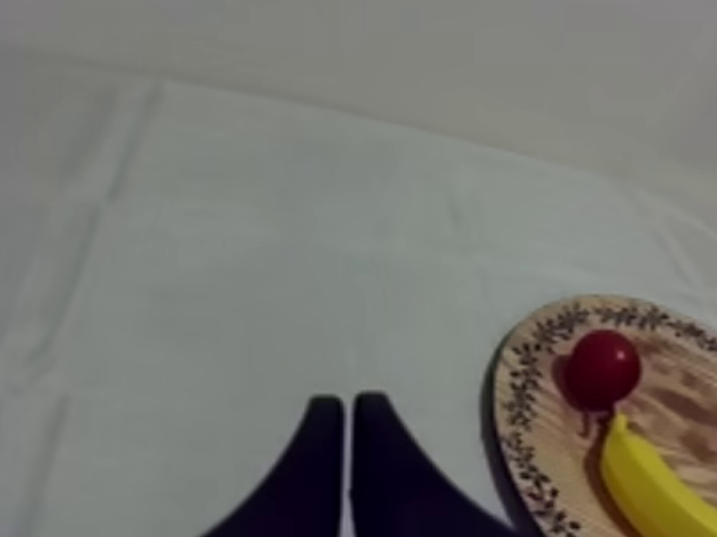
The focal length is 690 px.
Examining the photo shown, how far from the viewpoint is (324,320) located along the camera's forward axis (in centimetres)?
42.9

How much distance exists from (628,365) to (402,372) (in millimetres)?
143

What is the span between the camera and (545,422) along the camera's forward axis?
15.69 inches

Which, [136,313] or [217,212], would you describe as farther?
[217,212]

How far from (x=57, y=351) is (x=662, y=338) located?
43.5cm

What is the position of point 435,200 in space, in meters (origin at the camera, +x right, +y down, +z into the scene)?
(0.066, -0.059, 0.589)

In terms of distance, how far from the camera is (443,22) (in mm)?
645

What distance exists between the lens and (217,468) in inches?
12.58

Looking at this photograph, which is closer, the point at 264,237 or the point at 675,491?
the point at 675,491

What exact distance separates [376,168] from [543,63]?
0.749 feet

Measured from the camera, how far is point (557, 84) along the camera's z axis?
689 millimetres

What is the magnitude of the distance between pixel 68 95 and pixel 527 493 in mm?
496

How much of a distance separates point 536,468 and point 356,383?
0.114 metres

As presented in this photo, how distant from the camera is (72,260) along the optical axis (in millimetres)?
405

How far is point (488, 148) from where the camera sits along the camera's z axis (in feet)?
2.336

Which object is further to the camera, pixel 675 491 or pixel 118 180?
pixel 118 180

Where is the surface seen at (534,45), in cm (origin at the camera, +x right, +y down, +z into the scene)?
(18.2, -22.8, 66.5)

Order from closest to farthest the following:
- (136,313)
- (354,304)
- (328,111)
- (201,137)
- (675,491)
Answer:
(675,491) < (136,313) < (354,304) < (201,137) < (328,111)

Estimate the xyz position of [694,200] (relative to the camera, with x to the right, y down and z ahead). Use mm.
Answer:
(417, -83, 777)

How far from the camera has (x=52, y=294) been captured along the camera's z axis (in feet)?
1.233

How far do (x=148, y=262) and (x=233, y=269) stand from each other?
0.185 ft

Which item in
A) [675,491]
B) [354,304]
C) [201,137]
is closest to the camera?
[675,491]

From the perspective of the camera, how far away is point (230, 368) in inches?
14.74
